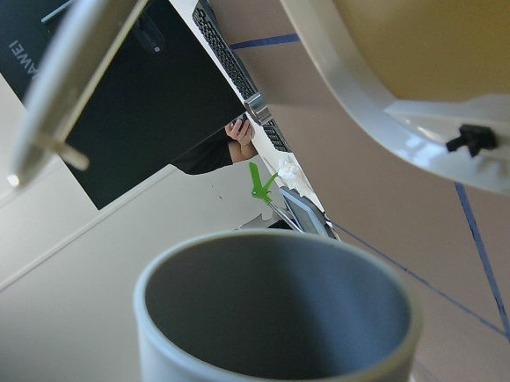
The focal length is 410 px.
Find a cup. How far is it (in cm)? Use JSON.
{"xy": [257, 318], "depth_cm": 15.7}
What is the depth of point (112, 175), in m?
0.692
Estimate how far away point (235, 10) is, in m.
0.578
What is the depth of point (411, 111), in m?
0.150
